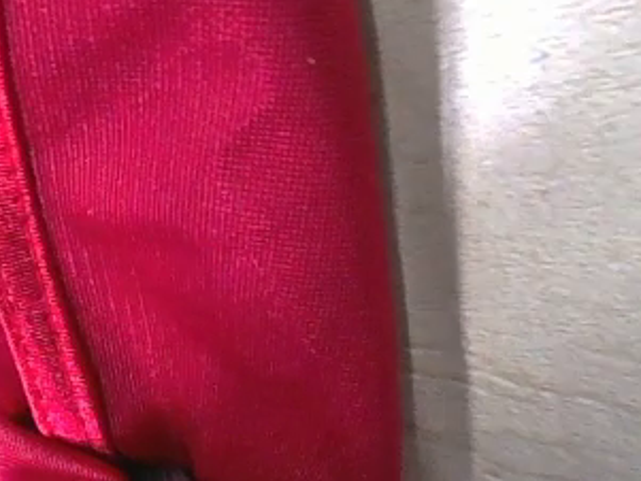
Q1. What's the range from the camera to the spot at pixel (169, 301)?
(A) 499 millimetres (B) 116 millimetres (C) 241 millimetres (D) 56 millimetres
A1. B

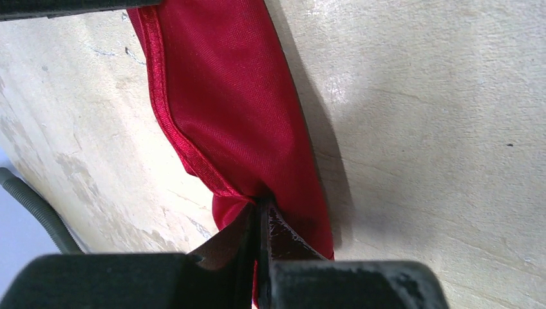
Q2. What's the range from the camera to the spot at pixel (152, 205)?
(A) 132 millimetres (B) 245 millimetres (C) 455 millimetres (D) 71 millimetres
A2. B

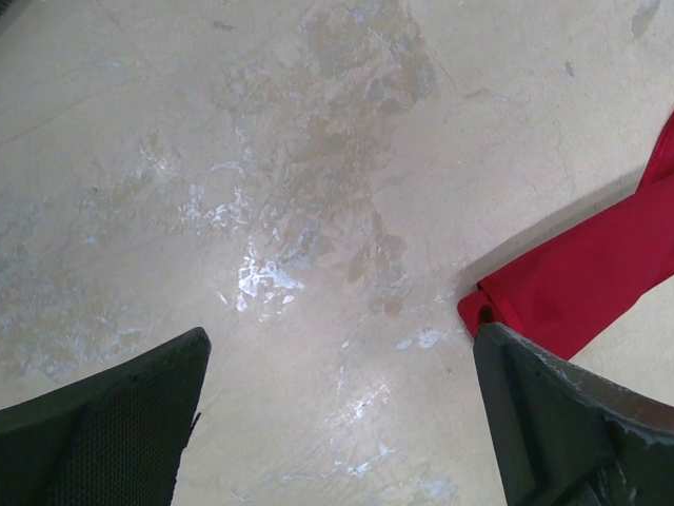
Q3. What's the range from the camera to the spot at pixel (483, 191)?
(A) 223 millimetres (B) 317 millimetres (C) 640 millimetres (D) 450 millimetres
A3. B

